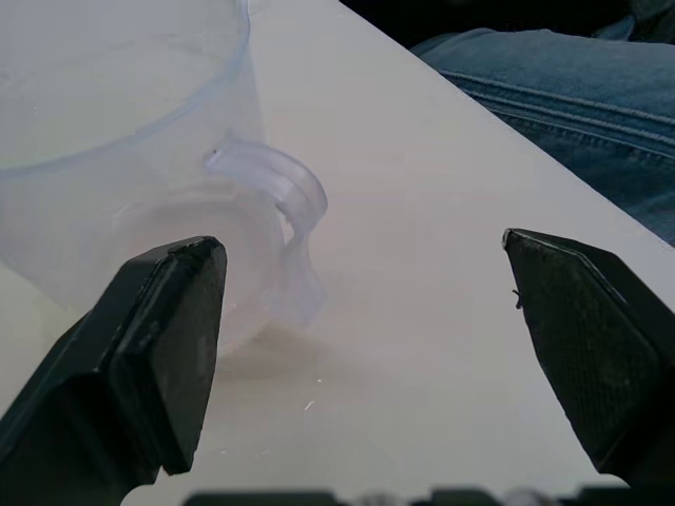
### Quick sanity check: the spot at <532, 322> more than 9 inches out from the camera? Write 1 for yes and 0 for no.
0

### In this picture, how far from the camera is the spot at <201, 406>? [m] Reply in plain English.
The spot at <201, 406> appears at a camera distance of 0.076 metres.

